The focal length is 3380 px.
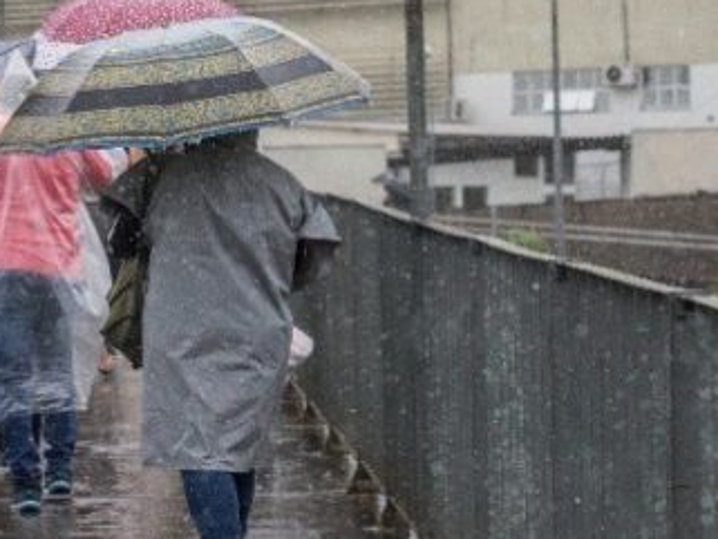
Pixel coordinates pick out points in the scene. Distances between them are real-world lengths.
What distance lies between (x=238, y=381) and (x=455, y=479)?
800 millimetres

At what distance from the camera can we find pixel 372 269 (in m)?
13.6

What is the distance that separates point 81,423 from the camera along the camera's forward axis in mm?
16674

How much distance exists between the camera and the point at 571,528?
7.86 m

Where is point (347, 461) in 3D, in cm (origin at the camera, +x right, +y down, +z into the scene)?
(-5, 85, 1495)

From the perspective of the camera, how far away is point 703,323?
6313 mm

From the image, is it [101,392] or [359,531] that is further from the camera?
[101,392]

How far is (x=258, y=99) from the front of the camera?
32.8ft

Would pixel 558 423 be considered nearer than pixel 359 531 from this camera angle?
Yes

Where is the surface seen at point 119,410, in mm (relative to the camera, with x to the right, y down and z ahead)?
(-1243, 733, 17524)

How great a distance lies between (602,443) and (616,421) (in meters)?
0.20

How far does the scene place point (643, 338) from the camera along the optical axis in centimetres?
688

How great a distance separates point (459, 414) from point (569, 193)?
68.9 meters

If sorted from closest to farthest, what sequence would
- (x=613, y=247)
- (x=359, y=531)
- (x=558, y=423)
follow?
(x=558, y=423) < (x=359, y=531) < (x=613, y=247)

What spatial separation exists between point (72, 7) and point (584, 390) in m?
3.75

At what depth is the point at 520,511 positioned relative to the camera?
8.75 meters

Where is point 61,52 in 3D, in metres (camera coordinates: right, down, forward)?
(-0.97, -0.70, 10.93)

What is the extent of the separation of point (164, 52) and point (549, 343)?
246 cm

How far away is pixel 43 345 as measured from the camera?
40.7ft

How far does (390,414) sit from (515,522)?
12.3ft

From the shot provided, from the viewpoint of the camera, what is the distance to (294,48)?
34.3ft

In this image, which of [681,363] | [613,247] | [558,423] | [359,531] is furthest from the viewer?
[613,247]

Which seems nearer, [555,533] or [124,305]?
[555,533]
